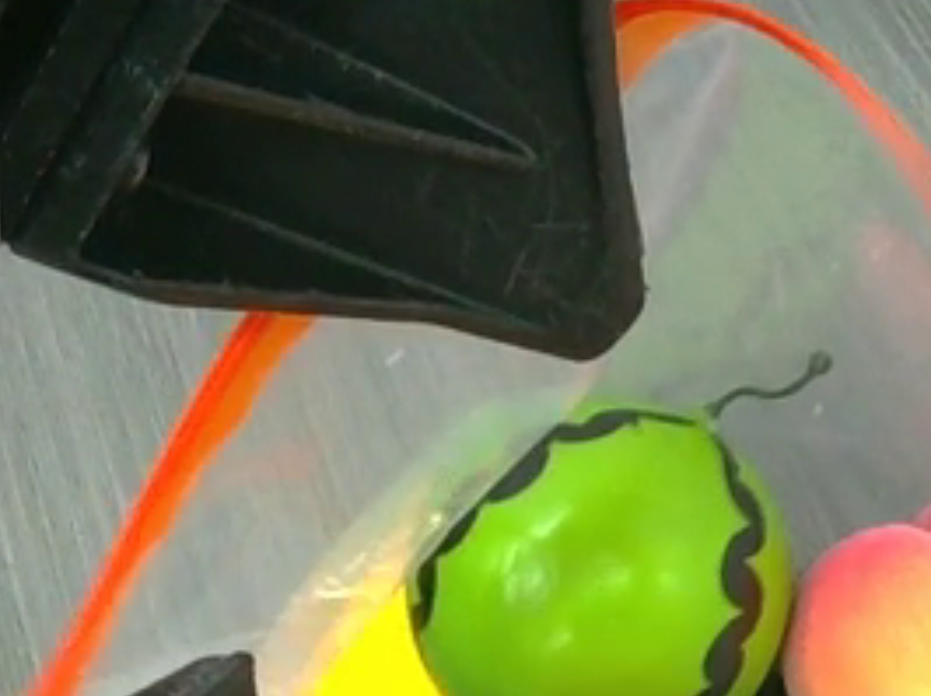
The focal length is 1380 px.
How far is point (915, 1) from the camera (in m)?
0.511
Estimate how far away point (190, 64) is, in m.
0.119
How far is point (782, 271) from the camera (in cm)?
46.0
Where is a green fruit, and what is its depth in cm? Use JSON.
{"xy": [614, 585], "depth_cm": 26.7}
